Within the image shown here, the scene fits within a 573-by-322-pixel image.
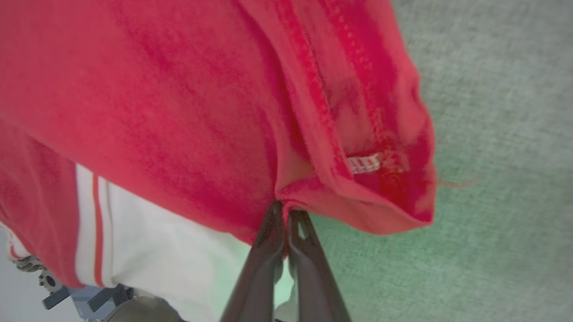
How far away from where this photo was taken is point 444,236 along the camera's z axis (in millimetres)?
90

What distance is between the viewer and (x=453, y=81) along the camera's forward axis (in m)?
0.07

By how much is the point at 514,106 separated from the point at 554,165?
0.080 feet

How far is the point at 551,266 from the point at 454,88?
0.08 meters

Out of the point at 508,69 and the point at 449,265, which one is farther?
the point at 449,265

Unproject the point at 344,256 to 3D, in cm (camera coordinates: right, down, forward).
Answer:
(2.4, 3.9, 10.0)

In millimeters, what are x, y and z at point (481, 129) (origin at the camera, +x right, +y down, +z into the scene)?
(60, -10, 76)

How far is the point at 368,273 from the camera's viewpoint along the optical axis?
0.10 metres

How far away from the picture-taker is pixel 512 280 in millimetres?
91

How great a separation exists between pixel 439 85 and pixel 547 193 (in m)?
0.05

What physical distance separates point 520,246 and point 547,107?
49mm

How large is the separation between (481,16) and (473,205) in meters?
0.06

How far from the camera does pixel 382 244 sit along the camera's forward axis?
96mm

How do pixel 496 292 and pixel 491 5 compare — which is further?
pixel 496 292

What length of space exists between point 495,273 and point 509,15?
0.09 meters

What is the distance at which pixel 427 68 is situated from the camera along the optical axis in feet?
0.24

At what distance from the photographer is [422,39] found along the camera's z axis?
0.07 meters

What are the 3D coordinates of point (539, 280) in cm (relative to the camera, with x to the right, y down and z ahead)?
(9.5, 4.5, 8.9)

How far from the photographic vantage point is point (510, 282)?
0.299ft

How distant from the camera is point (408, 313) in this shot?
10.4 cm
